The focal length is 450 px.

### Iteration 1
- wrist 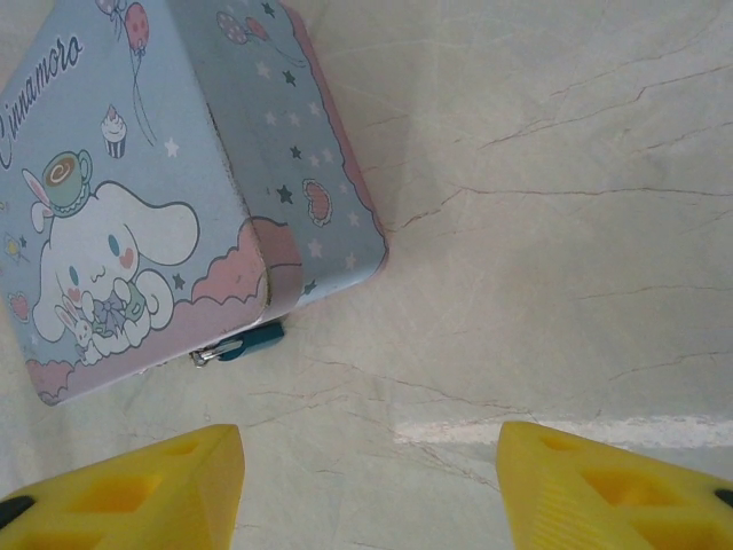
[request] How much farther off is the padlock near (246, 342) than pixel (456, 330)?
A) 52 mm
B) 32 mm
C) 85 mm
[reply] B
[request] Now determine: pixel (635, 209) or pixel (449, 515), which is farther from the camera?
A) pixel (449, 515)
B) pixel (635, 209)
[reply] A
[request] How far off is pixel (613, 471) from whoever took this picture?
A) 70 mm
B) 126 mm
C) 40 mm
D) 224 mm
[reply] A
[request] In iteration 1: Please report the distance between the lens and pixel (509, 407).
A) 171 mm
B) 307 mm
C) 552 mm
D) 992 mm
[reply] A

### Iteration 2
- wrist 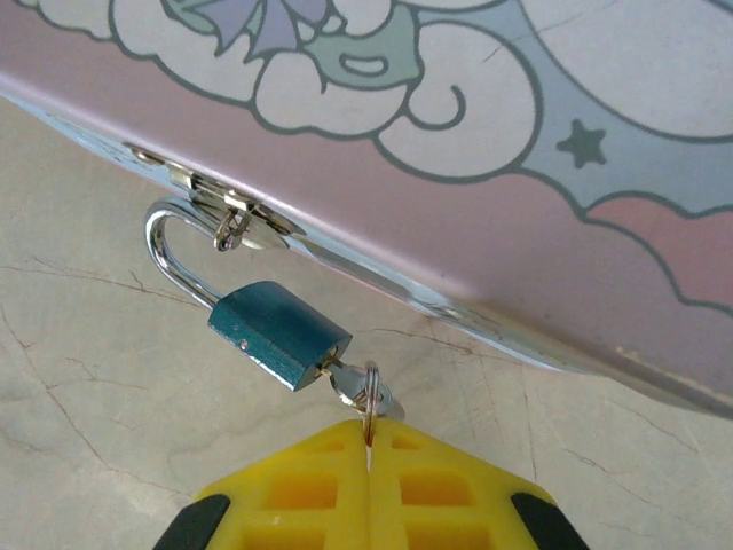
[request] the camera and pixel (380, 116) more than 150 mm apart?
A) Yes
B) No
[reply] B
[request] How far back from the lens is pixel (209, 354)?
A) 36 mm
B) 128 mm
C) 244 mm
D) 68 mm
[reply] B

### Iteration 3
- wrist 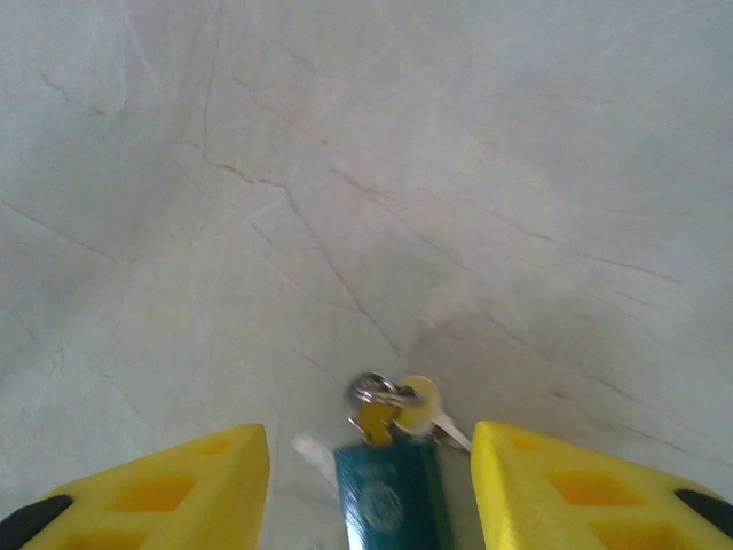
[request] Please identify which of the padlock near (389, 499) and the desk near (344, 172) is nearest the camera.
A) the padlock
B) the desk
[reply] A
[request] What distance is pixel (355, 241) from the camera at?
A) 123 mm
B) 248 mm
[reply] A
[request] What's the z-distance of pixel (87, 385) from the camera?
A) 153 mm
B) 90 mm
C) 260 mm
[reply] A
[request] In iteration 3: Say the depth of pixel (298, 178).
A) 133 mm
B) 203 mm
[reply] A
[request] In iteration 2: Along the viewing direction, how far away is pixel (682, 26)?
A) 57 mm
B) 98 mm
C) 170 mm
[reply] A
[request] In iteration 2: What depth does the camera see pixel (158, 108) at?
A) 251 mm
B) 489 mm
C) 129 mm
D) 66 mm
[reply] D
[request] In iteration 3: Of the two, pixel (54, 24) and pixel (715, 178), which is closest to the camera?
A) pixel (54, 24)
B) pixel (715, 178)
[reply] B
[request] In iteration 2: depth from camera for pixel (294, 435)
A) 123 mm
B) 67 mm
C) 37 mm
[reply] A
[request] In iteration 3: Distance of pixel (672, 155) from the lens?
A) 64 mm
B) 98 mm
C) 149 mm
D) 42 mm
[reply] B
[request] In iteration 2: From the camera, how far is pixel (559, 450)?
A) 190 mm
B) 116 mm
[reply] B
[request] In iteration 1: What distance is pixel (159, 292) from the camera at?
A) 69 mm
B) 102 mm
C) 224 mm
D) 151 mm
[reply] D
